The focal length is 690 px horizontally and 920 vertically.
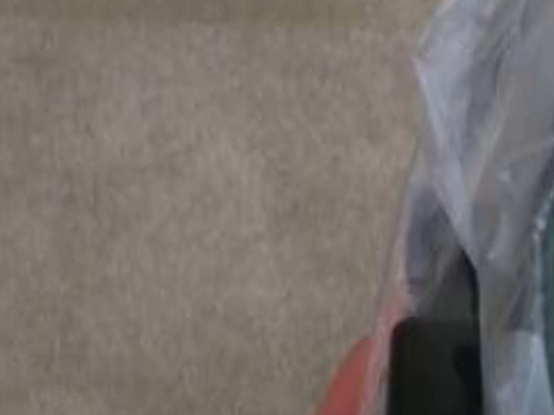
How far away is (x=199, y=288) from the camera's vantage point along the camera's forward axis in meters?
0.562

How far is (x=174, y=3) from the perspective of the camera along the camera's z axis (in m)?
0.728

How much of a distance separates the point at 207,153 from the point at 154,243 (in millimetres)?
88

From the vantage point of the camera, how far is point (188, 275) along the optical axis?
56.5cm

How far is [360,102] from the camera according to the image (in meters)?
0.686

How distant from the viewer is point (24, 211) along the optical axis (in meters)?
0.586

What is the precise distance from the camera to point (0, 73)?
2.170 ft

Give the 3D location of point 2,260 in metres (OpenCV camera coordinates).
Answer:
(-0.198, 0.032, 0.561)

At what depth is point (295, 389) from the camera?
1.715ft

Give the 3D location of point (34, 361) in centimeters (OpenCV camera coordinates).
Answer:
(-16.6, 8.3, 52.0)

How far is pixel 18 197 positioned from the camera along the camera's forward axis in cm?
59.3

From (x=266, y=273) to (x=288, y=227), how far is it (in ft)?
0.141

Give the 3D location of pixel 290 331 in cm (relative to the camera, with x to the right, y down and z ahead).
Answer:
(1.2, 7.4, 54.8)

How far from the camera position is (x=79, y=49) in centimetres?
68.3

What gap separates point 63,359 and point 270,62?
29.8cm

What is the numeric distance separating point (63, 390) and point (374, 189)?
0.937 ft

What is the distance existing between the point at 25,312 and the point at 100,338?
2.11 inches

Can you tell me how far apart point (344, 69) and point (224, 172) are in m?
0.164
